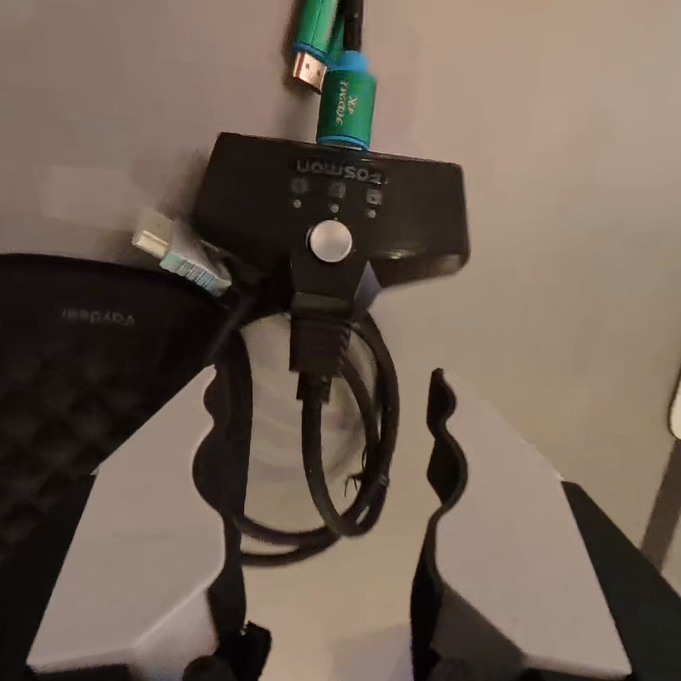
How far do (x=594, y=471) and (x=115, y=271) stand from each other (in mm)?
339

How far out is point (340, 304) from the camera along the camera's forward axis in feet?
0.538

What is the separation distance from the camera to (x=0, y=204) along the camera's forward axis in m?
0.170

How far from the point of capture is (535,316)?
0.288 meters

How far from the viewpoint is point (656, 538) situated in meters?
0.401

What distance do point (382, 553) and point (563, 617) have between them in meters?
0.227

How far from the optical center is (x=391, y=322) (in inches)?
9.71

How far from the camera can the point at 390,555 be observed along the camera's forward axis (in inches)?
10.70

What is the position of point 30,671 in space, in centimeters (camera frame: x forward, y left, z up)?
(5.2, 3.9, -4.2)

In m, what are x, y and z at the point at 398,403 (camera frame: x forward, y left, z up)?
(0.236, -0.029, -0.034)

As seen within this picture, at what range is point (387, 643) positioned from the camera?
0.929ft

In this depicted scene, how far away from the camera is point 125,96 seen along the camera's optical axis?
0.600 ft

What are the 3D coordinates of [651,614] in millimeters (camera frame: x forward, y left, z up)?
(62, -44, -39)

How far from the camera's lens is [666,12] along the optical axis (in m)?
0.289
